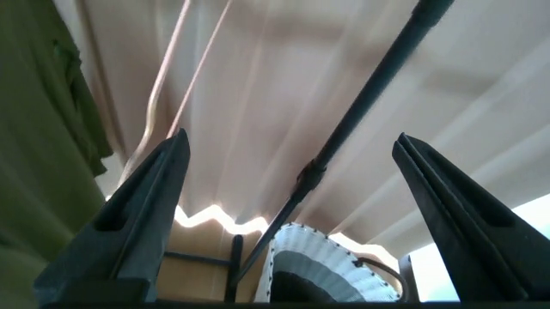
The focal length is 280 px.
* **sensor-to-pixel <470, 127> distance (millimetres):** 650
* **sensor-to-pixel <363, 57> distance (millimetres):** 553
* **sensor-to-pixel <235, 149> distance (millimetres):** 825
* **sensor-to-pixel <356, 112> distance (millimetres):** 309
